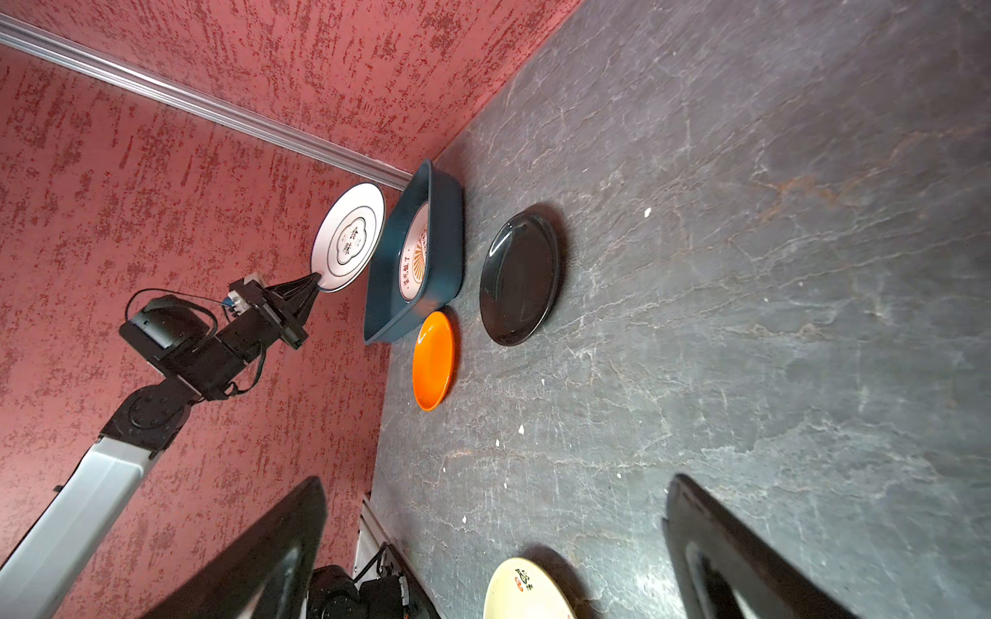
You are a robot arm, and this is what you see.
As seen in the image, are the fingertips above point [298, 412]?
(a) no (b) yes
a
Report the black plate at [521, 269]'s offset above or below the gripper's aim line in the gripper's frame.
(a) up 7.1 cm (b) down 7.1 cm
b
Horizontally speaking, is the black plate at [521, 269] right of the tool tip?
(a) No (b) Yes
b
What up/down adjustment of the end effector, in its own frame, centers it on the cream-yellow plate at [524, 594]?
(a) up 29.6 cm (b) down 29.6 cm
b
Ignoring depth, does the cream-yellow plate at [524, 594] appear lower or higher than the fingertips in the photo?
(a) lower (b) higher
a
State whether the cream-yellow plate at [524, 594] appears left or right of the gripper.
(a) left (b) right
b
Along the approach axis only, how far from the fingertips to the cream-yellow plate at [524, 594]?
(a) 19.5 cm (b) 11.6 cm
b
